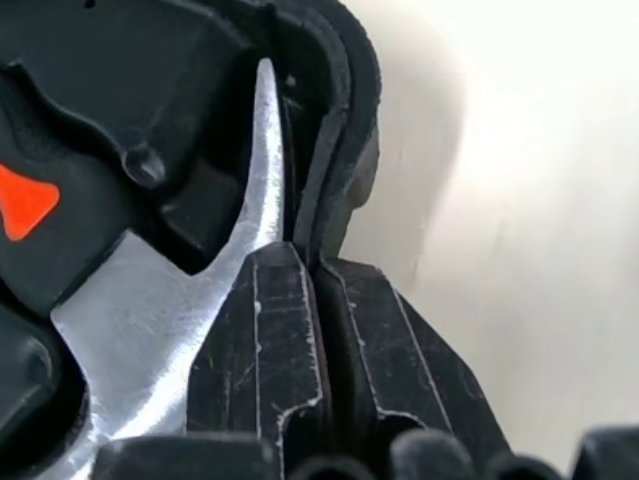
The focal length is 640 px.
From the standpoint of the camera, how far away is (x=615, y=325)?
0.12 m

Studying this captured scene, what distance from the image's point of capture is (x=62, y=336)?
0.368ft

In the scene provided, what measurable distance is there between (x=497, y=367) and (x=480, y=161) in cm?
4.1

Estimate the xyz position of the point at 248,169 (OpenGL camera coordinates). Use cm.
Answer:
(-1.4, 1.4, -13.0)

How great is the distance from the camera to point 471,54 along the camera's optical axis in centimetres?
14.0

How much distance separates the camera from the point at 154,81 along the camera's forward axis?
0.13 metres

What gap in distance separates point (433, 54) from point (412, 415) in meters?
0.10

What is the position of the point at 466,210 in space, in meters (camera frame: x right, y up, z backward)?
(0.028, 0.006, -0.127)

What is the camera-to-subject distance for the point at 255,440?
0.06 m

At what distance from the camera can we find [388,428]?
0.07 meters

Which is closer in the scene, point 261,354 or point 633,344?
point 261,354

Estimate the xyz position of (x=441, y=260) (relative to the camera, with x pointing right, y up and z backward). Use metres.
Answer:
(0.023, -0.004, -0.124)

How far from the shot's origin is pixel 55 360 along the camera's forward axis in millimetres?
114

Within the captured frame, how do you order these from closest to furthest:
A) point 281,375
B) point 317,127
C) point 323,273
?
point 281,375 → point 323,273 → point 317,127

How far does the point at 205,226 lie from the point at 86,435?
44mm

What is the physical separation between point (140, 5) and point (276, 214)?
6.0cm

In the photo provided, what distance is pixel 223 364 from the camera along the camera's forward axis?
0.07 meters

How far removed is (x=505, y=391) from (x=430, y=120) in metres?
0.06

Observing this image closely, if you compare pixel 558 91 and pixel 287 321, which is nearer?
pixel 287 321

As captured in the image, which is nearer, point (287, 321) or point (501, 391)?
point (287, 321)

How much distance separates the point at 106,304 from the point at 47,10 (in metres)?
0.07

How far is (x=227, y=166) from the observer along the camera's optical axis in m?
0.13

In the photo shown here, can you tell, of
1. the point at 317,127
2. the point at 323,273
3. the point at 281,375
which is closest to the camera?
the point at 281,375
